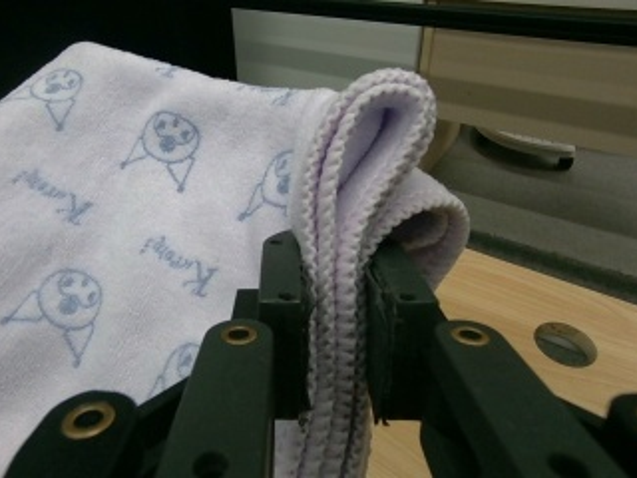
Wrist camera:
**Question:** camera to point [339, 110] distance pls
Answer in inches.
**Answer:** Around 3.5 inches

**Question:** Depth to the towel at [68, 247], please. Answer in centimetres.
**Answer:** Around 11.8 centimetres

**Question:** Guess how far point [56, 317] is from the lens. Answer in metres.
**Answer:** Around 0.108 metres

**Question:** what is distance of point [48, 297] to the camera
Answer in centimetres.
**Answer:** Around 11.0 centimetres

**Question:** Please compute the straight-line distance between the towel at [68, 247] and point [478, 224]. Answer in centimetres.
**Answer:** Around 150.1 centimetres

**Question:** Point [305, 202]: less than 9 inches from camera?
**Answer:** Yes

